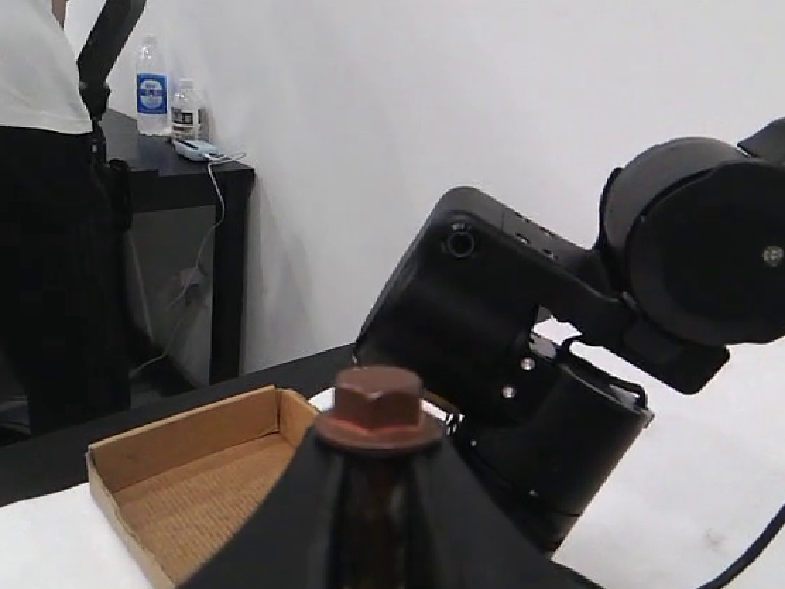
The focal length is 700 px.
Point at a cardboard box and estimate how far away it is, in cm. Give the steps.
Position in the image: (189, 469)
Opposite edges: (113, 529), (305, 401)
Size in pixels = sqrt((305 - 113)^2 + (529 - 401)^2) = 231 px
Real size: about 16.7 cm
Depth = focal length * real size / size in pixels = 700 * 16.7 / 231 = 50.6 cm
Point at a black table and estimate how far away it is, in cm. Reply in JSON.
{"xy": [175, 180], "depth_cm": 145.6}
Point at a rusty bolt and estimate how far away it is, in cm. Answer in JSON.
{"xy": [377, 401], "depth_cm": 10.4}
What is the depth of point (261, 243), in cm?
155.2
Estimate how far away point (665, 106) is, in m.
0.720
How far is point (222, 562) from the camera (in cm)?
7.6
